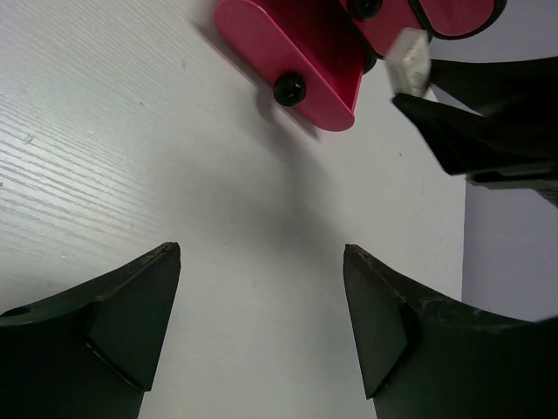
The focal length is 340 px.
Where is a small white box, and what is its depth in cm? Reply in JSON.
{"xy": [407, 58], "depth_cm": 23.4}
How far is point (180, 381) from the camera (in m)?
0.247
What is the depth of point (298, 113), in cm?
36.7
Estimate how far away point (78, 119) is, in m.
0.207
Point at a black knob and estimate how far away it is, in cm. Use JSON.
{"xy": [289, 87], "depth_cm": 30.2}
